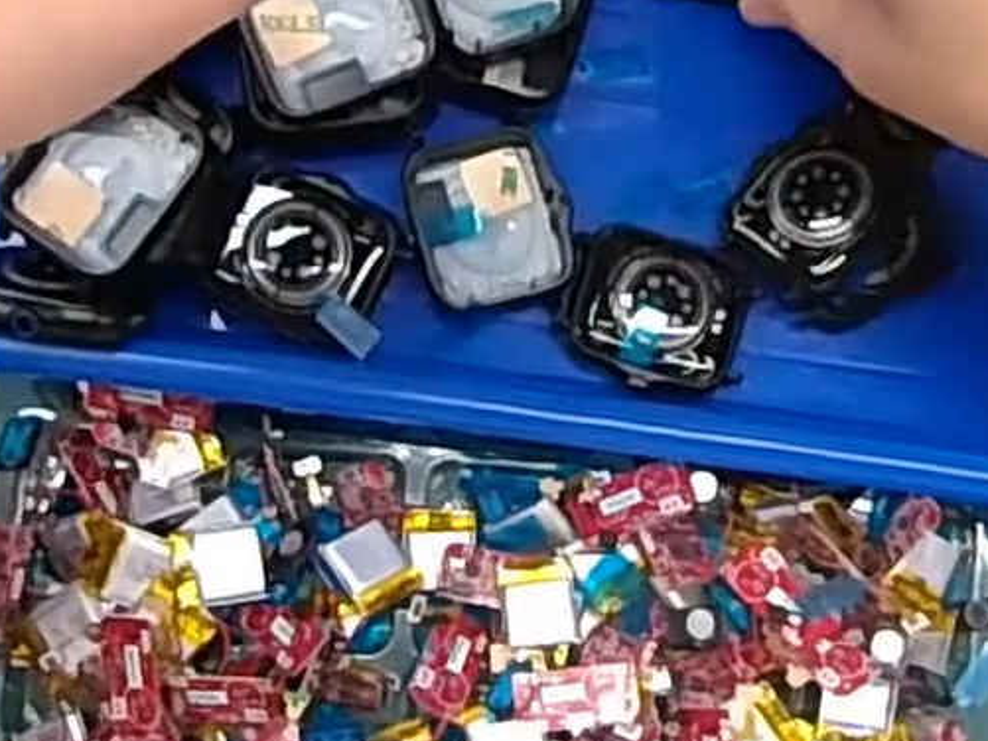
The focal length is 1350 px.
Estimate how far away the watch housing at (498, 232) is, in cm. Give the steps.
Endpoints: (471, 138), (506, 307)
True size ≈ 4.3 cm
Size in pixels = √((506 - 471)² + (307 - 138)²) = 173 px
Depth = focal length × true size / size in pixels = 1350 × 4.3 / 173 = 33.6 cm
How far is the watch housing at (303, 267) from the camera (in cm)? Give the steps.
Endpoints: (212, 266), (381, 336)
True size ≈ 4.3 cm
Size in pixels = √((381 - 212)² + (336 - 266)²) = 183 px
Depth = focal length × true size / size in pixels = 1350 × 4.3 / 183 = 31.7 cm
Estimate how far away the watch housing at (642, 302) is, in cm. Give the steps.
Endpoints: (568, 287), (737, 338)
True size ≈ 4.4 cm
Size in pixels = √((737 - 568)² + (338 - 287)²) = 177 px
Depth = focal length × true size / size in pixels = 1350 × 4.4 / 177 = 33.6 cm
